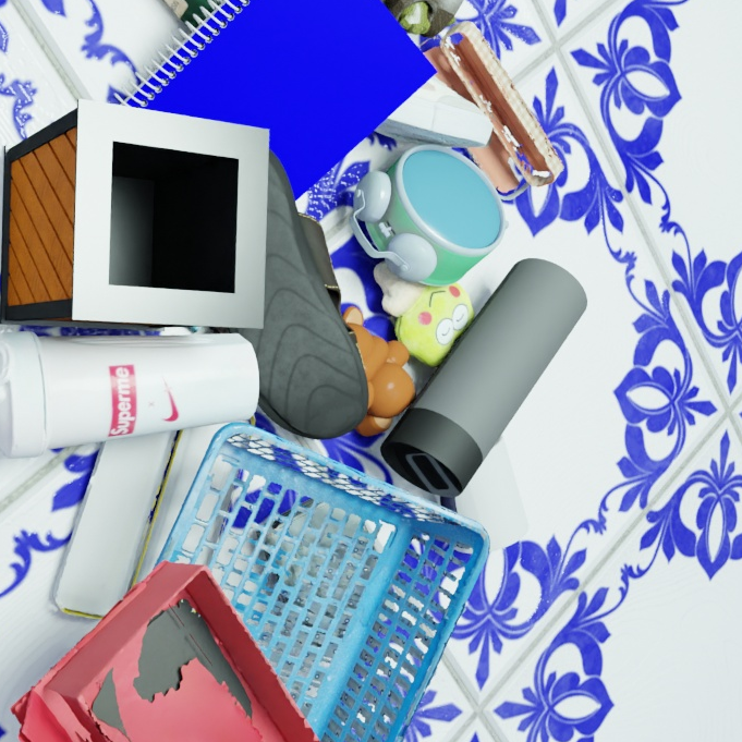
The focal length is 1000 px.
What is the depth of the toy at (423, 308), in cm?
96.0
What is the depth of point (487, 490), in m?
0.924
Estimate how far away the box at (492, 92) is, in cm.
97.8
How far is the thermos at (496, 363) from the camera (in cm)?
93.2
